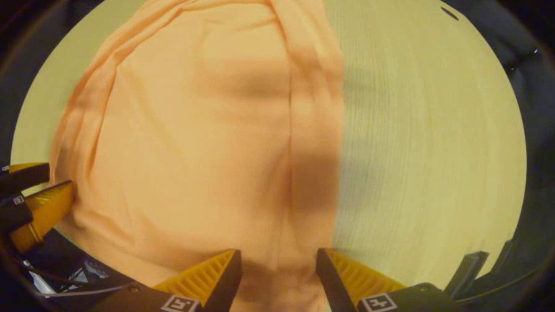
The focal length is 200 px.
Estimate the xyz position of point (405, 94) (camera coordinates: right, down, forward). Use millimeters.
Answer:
(113, -63, 144)

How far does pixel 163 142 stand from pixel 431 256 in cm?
25.5

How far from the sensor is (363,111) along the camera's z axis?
5.51 inches

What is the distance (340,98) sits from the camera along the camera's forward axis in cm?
13.9

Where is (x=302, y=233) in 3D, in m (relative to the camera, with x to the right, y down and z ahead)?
(0.017, 0.060, 0.126)

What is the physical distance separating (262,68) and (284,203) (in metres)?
0.113

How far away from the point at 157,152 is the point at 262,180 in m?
0.082

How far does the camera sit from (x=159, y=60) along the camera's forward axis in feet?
0.457

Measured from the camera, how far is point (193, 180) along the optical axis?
0.419ft

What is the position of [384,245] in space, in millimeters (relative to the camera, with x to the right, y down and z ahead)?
(84, 77, 125)

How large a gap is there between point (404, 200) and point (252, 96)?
14.5cm

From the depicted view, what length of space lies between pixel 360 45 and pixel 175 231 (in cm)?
24.0

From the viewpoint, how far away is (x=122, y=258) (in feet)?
0.399

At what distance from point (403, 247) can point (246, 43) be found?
0.763 feet

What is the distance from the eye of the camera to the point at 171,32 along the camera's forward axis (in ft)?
0.478

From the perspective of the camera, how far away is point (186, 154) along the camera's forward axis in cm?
13.0

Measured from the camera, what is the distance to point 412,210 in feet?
0.421

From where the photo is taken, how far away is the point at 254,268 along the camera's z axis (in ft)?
0.407
